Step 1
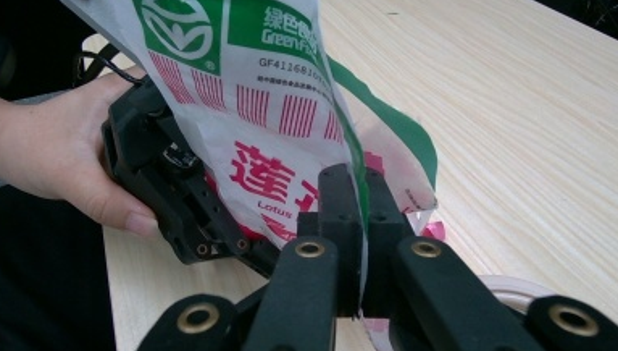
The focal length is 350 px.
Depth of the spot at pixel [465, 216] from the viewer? About 255 millimetres
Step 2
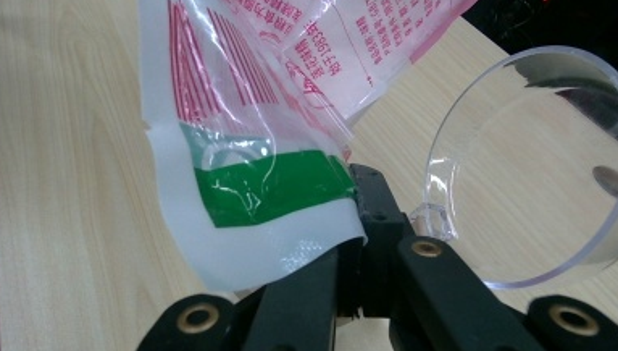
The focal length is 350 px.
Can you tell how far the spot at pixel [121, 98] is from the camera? About 295 millimetres
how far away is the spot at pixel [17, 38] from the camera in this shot About 315 millimetres
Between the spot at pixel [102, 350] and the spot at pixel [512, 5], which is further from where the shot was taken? The spot at pixel [512, 5]
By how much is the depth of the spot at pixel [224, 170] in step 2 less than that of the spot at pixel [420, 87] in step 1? 279 millimetres
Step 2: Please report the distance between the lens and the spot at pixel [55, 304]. About 195 millimetres
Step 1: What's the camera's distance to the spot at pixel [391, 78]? About 369 millimetres
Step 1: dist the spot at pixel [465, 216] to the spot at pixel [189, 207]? About 191 millimetres
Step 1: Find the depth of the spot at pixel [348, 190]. About 95 millimetres
